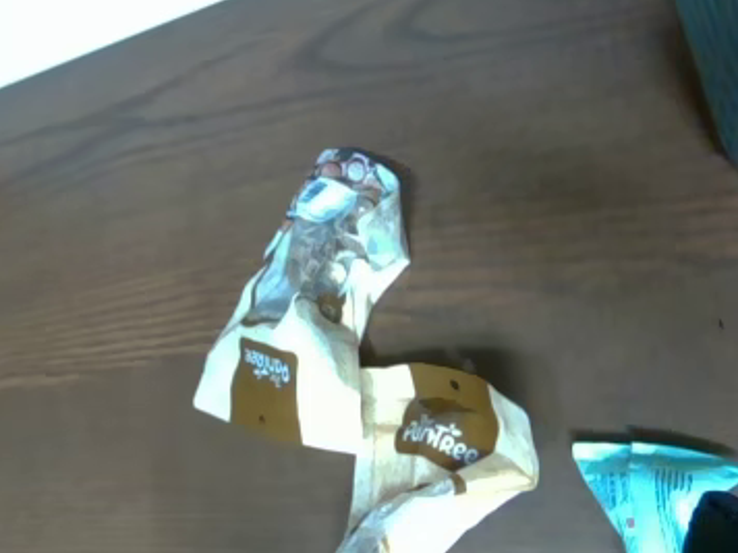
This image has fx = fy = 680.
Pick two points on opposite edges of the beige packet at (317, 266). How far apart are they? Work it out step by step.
Real size ~ 22.4 cm
Opposite edges: (273, 436), (349, 150)
Size in the image = sqrt((349 - 273)**2 + (436 - 150)**2) = 296 px
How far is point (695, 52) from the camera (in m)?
0.399
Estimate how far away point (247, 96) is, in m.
0.601
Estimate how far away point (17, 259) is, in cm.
66.1
